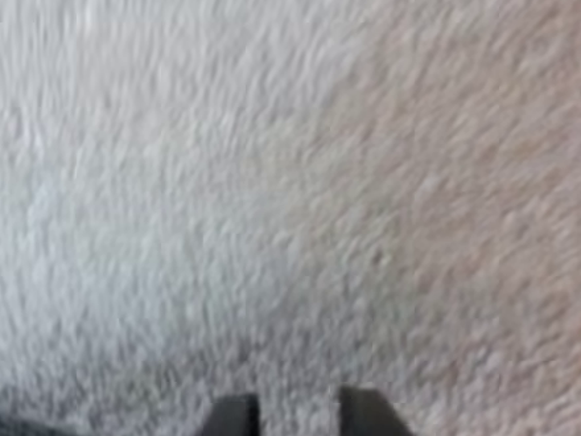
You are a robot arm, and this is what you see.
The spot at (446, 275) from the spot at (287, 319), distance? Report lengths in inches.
Around 1.3 inches.
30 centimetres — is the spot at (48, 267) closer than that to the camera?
Yes.
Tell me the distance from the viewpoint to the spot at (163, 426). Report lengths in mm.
Its depth is about 169 millimetres.
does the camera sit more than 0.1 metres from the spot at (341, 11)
Yes.
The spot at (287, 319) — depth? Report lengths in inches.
Around 6.7 inches.
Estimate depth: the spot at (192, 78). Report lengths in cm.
Looks like 18.5 centimetres.
